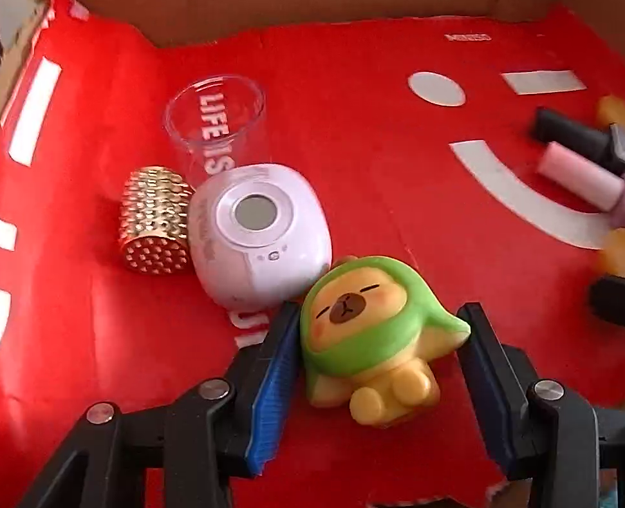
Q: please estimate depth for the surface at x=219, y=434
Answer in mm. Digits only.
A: 75
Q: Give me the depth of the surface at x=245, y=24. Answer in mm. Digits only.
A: 211
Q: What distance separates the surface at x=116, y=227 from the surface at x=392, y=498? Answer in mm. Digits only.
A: 126
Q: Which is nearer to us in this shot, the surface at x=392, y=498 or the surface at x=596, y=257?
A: surface at x=392, y=498
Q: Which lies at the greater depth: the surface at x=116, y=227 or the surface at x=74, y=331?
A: surface at x=116, y=227
